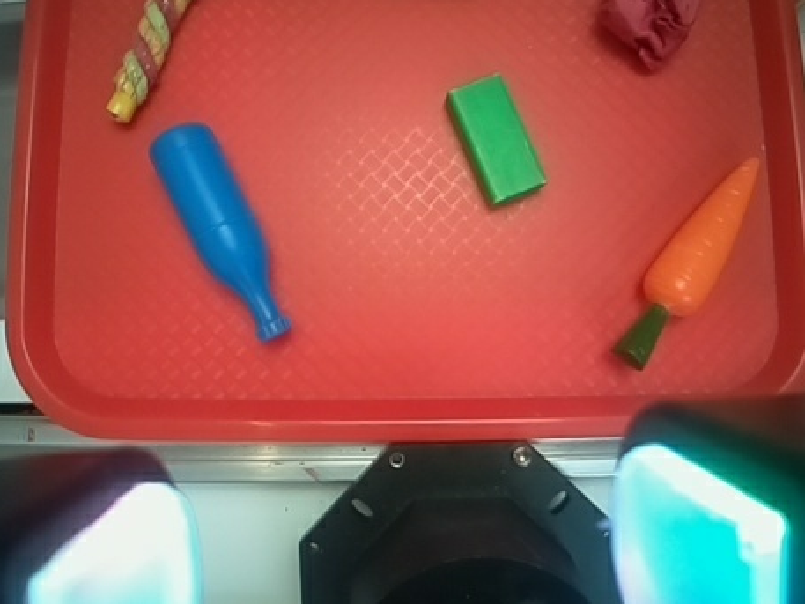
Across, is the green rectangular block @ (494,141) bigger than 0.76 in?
Yes.
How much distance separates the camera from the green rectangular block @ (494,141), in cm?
28.5 cm.
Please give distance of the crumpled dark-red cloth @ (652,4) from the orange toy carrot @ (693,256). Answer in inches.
5.0 in.
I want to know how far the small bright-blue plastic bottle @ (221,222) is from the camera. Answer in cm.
26.5 cm.
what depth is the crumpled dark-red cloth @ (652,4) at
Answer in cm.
28.0 cm.
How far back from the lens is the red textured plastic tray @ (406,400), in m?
0.290 m.
